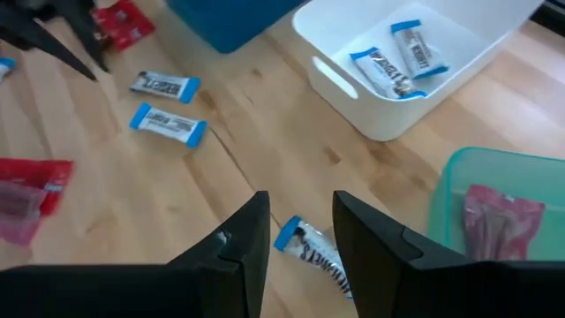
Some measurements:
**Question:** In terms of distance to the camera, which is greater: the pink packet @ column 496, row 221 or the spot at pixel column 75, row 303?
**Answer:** The pink packet @ column 496, row 221.

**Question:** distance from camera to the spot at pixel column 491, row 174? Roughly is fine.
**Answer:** 215 millimetres.

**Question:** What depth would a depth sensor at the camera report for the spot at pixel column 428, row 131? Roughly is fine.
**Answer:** 281 millimetres.

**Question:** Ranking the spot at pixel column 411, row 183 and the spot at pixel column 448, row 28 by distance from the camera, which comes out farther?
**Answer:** The spot at pixel column 448, row 28.

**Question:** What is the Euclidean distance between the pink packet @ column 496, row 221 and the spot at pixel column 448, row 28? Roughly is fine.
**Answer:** 219 millimetres.

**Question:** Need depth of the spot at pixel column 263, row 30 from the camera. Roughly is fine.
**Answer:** 377 millimetres.

